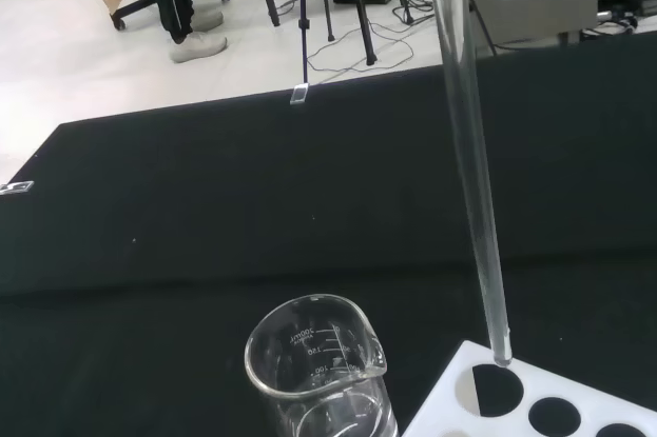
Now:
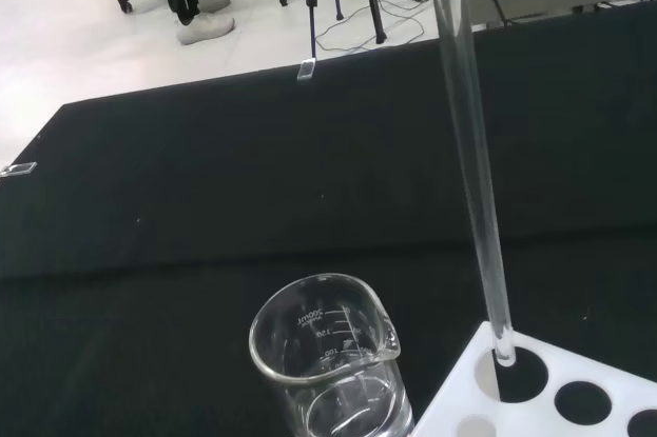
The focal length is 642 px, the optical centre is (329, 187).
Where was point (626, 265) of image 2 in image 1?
[601, 289]
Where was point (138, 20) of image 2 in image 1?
[131, 37]
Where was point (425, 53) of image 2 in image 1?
[414, 80]
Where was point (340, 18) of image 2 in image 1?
[331, 39]
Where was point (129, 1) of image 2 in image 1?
[122, 18]
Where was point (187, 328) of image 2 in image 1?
[181, 345]
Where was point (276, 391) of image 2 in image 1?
[269, 405]
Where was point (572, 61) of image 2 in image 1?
[553, 92]
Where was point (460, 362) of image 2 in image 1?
[442, 379]
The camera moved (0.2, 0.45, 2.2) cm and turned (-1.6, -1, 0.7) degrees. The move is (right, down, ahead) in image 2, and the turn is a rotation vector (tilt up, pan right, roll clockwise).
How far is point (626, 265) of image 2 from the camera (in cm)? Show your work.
Match in image 1: (601, 289)
Lens distortion: small
With the camera's turn undone = (601, 289) rotated by (1.6, 1, -0.7) degrees = (614, 268)
Disparity in x = 614 − 626 = -12 px
Pixels from centre = 614 − 329 = 285 px
Depth = (focal length × move right − pixels from centre × move ahead) / disparity = (642 × 0.2 − 285 × 2.2) / (-12) = (128.4 − 627) / (-12) = -498.6 / (-12) = 41.6 cm
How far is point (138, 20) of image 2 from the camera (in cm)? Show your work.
Match in image 1: (131, 37)
Lens distortion: small
With the camera's turn undone = (131, 37) rotated by (1.6, 1, -0.7) degrees = (140, 21)
Disparity in x = 140 − 138 = 2 px, too small to triangulate
Depth ≈ 334.0 cm
